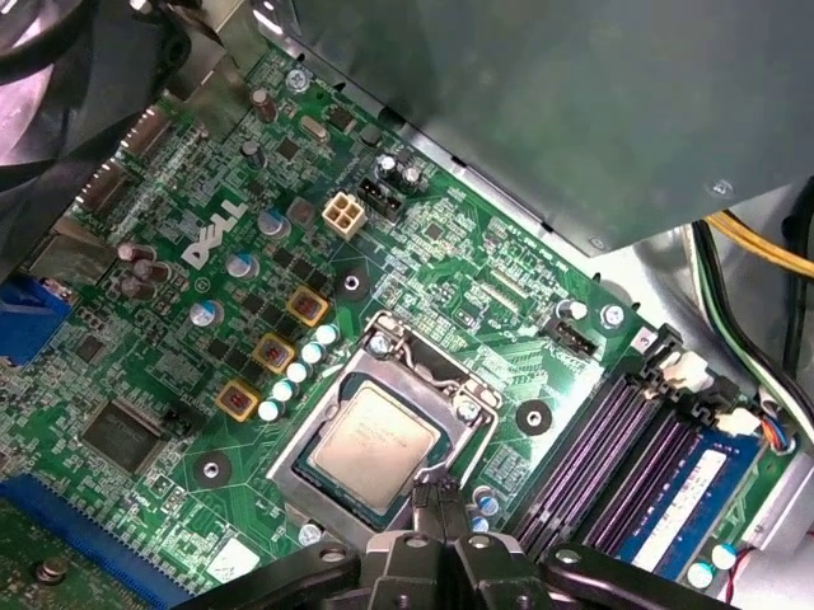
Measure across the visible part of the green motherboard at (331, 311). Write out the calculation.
Real size ≈ 15.8 cm
Edges: (146, 559), (439, 168)
Apparent size = √((439 - 146)² + (559 - 168)²) = 489 px
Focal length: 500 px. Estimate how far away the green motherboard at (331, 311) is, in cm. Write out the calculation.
Depth = focal length · real size / apparent size = 500 · 15.8 / 489 = 16.2 cm
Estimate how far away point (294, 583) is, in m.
0.093
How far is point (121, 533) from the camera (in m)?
0.158
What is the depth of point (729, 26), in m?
0.074
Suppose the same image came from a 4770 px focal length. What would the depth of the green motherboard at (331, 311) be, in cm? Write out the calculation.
Depth = focal length · real size / apparent size = 4770 · 15.8 / 489 = 154.1 cm
